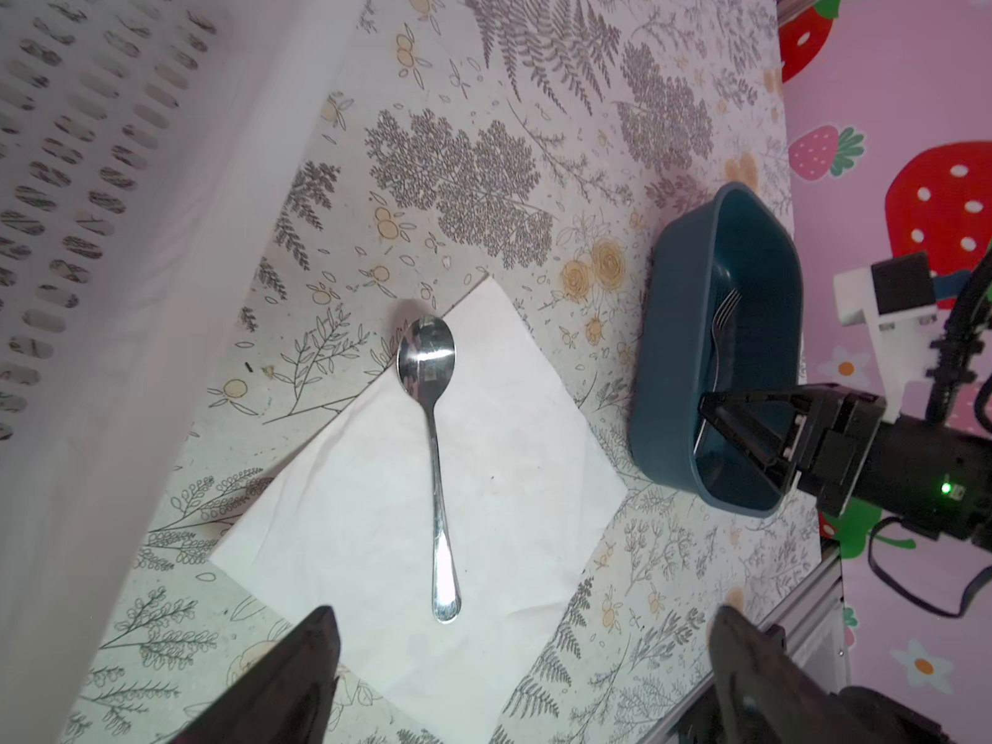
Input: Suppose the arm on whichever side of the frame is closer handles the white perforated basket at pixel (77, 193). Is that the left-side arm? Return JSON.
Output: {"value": "yes"}
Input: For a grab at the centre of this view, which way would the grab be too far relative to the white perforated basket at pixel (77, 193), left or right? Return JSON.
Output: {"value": "right"}
